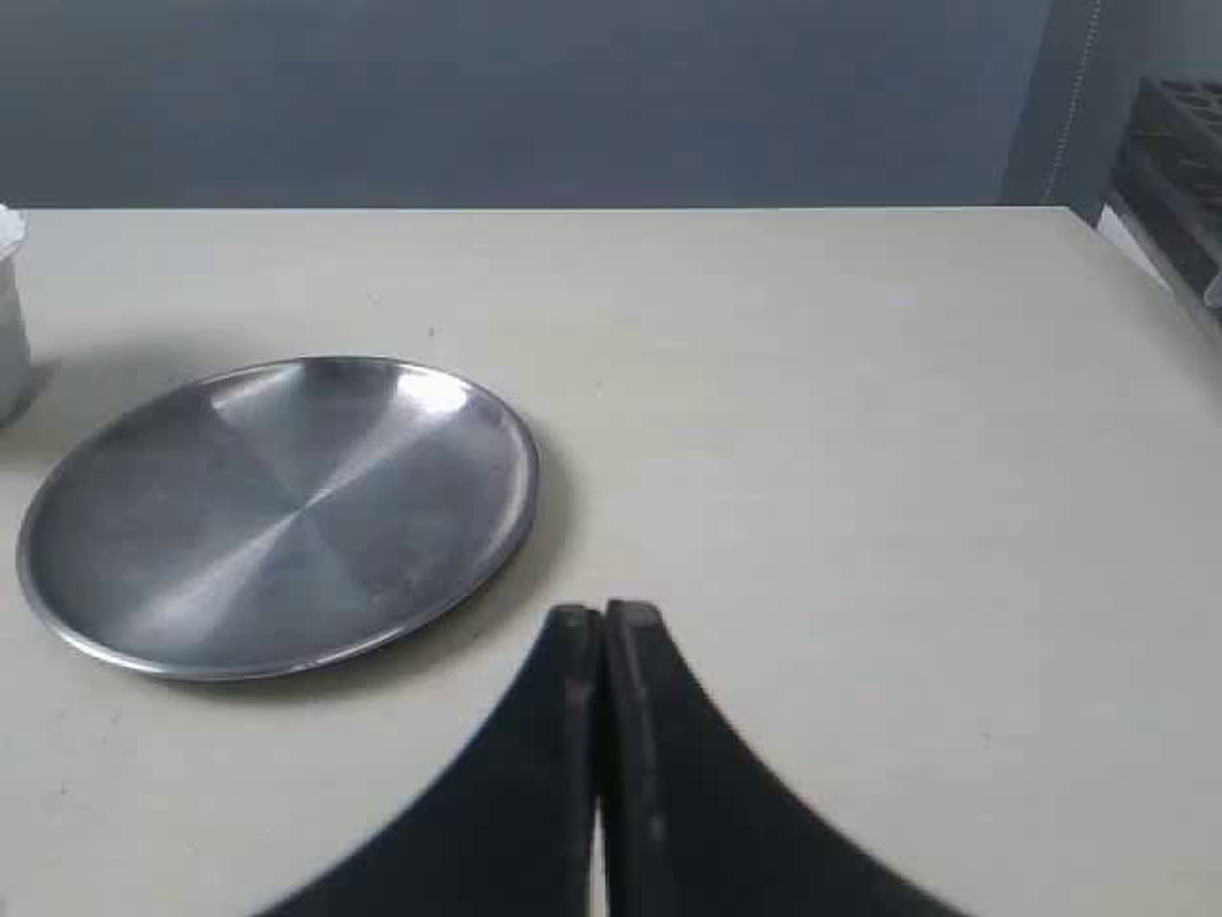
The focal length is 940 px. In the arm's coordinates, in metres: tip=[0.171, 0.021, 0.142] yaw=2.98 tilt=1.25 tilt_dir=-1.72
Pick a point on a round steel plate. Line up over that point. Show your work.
Round steel plate: at (287, 516)
Spot straight below the gripper: below the image
Offset right in the image ≈ -0.134 m
Offset up in the image ≈ 0.207 m
Image right, in the arm's axes = (cos(yaw), sin(yaw)) = (cos(2.98), sin(2.98)) = (-0.987, 0.161)
Image up, in the arm's axes = (-sin(yaw), cos(yaw)) = (-0.161, -0.987)
Move = offset right · image right + offset up · image up = -0.134 · (-0.987, 0.161) + 0.207 · (-0.161, -0.987) = (0.099, -0.226) m
Target = tip + move = (0.171, 0.021) + (0.099, -0.226) = (0.270, -0.205) m
Distance to move = √(0.099² + (-0.226)²) = 0.247 m
Lined up already (within 0.02 m)? 0.247 ≥ 0.02, so no
